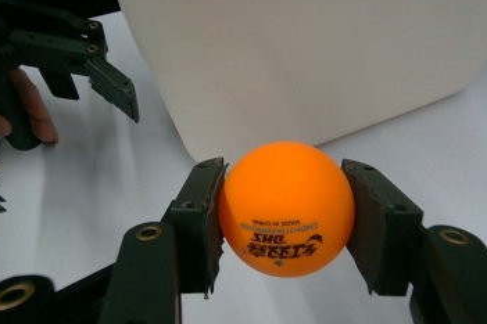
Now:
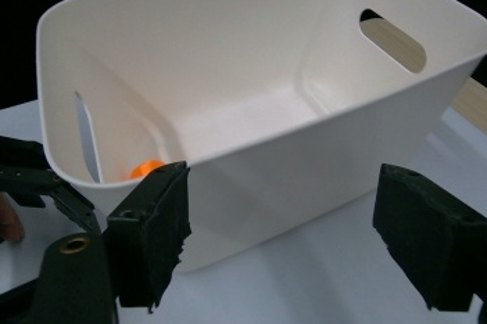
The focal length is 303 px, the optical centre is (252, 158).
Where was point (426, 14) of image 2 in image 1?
out of view
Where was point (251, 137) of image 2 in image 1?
hidden
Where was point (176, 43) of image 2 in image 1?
out of view
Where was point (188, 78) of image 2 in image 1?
out of view
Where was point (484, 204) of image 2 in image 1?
out of view
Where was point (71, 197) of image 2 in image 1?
[109, 67]
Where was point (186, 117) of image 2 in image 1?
hidden
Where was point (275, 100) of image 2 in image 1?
hidden
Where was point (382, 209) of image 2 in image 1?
on the gripper
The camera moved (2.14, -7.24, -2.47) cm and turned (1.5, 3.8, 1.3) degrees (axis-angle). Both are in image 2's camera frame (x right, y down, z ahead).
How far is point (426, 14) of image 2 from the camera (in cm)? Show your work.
Same point in image 1: out of view, so can't triangulate
Depth by eye ≈ 22.0 cm
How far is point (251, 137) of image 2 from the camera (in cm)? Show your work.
Same point in image 1: hidden, so can't triangulate
Depth by eye ≈ 32.4 cm
